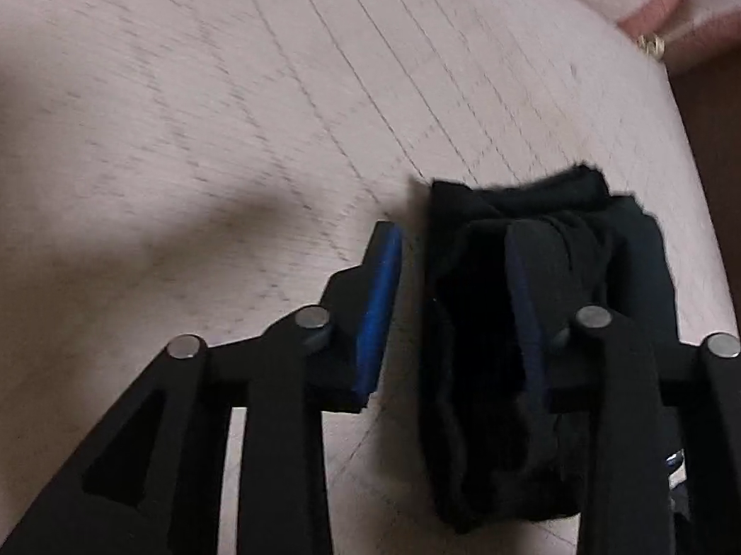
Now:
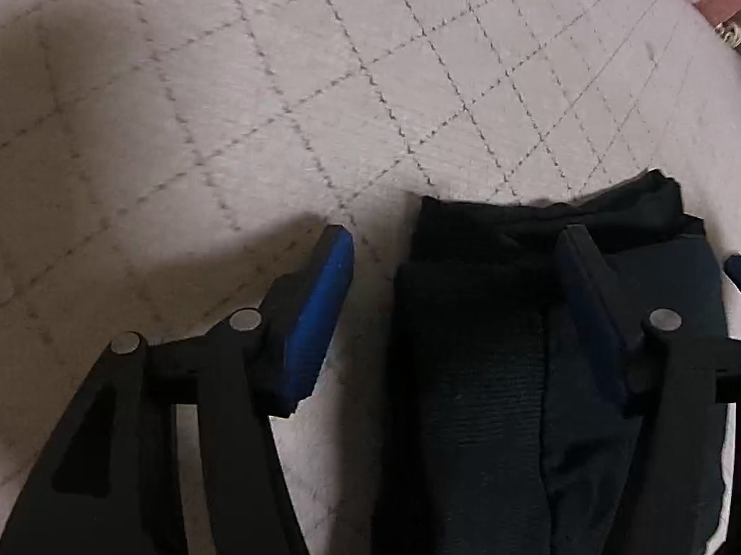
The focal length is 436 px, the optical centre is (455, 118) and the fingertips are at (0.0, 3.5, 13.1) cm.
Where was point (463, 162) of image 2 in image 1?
[440, 160]
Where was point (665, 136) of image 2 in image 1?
[591, 137]
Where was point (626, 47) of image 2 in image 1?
[554, 67]
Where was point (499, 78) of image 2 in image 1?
[458, 99]
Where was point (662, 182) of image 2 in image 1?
[586, 172]
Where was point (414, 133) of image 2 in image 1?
[406, 141]
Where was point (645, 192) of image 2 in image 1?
[572, 180]
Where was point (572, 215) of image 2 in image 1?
[522, 196]
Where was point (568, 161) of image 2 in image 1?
[512, 158]
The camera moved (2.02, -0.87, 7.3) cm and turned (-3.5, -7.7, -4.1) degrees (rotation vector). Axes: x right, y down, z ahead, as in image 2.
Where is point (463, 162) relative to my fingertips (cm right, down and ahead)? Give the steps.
Same point in image 1: (440, 160)
Lens distortion: small
Corrected for the turn = (440, 160) rotated by (3.5, 7.7, 4.1) degrees = (497, 134)
Disparity in x = 497 - 463 = 34 px
Pixels from centre = 497 - 455 = 42 px
Depth = (focal length * move right - pixels from centre * move ahead) / disparity = (436 * 2.02 - 42 * 7.3) / 34 = (880.72 - 306.6) / 34 = 574.12 / 34 = 16.9 cm
Right of the camera = (x - centre x) * depth / focal length = (463 - 455) * 16.9 / 436 = 0.3 cm
Down from the camera = (y - centre y) * depth / focal length = (162 - 118) * 16.9 / 436 = 1.7 cm
From the fingertips = (right, down, depth) - fingertips = (0.3, 1.7, 16.9) - (0.0, 3.5, 13.1) = (0.3, -1.8, 3.8) cm
Would closing now pinch that exact spot? no
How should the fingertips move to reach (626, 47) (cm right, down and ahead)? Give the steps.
Same point in image 1: (554, 67)
Lens distortion: small
Corrected for the turn = (554, 67) rotated by (3.5, 7.7, 4.1) degrees = (624, 47)
Disparity in x = 624 - 626 = -2 px, too small to triangulate
Estimated depth ≈ 29.7 cm
Right of the camera ≈ 12.5 cm
Down from the camera ≈ -5.2 cm
From the fingertips = (right, down, depth) - fingertips = (12.5, -5.2, 29.7) - (0.0, 3.5, 13.1) = (12.5, -8.7, 16.6) cm
Would closing now pinch that exact spot? no
